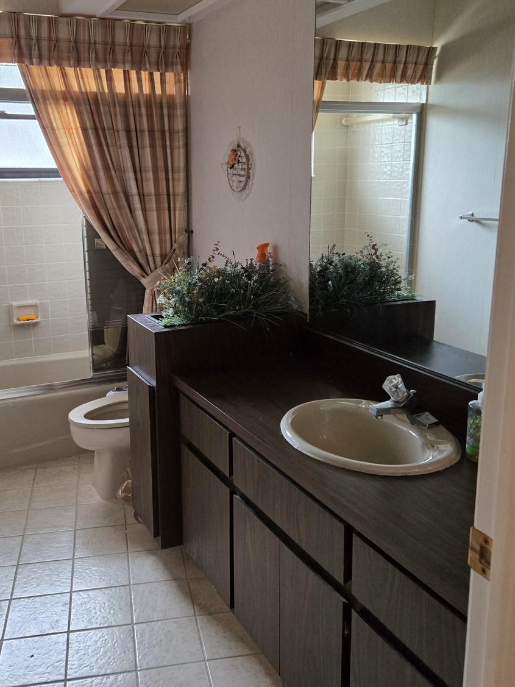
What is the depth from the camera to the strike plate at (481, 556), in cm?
80.2
